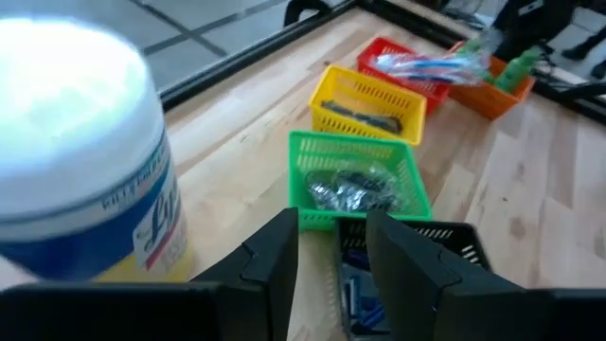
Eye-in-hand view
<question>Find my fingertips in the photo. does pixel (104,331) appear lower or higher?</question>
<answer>Lower</answer>
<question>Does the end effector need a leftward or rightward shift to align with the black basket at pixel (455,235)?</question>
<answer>Right</answer>
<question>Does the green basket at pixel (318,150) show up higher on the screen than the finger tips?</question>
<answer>Yes</answer>
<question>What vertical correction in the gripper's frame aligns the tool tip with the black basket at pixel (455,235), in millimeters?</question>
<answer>Down: 120 millimeters</answer>
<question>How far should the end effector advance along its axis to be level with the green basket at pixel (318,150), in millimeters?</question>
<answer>268 millimeters</answer>
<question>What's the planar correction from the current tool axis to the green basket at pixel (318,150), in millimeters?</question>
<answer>Right: 5 millimeters; down: 46 millimeters</answer>
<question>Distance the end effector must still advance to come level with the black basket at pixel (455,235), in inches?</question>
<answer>7.5 inches</answer>
